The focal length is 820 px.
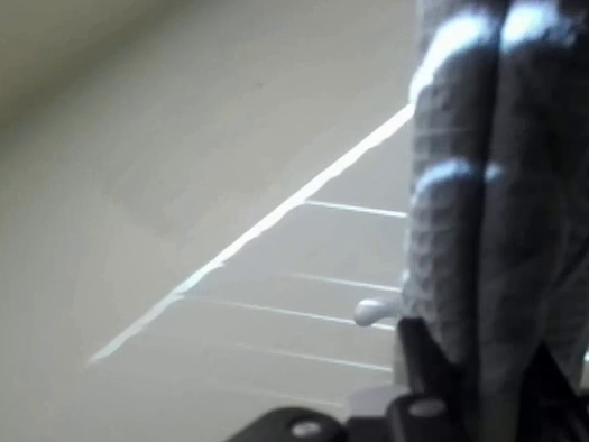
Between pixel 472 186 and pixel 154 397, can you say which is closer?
pixel 472 186

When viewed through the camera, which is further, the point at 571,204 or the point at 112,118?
the point at 112,118

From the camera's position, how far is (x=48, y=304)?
339 millimetres

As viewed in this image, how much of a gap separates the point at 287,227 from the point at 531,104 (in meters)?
0.219

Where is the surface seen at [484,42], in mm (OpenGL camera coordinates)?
(30, 28, -131)

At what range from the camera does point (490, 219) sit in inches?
5.46

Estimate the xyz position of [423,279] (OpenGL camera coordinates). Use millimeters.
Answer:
(24, -11, -150)

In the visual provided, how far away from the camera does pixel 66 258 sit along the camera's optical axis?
13.63 inches

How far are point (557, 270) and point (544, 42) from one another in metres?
0.039

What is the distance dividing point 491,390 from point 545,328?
0.058ft

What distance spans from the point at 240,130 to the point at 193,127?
21mm

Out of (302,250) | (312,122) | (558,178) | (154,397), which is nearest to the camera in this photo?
(558,178)

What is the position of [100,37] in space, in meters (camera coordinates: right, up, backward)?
(-0.086, 0.081, -0.377)

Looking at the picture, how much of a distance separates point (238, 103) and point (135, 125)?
0.047 m

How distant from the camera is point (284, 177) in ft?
1.166

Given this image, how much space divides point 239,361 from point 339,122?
11.5 centimetres

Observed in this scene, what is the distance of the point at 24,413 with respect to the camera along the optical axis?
321 millimetres

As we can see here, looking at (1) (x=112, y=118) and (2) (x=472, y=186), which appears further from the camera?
(1) (x=112, y=118)

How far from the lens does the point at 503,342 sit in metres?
0.143

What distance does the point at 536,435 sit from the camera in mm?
134

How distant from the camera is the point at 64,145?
368mm

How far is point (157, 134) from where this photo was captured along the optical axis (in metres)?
0.368

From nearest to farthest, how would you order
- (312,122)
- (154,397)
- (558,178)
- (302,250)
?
(558,178) < (154,397) < (302,250) < (312,122)
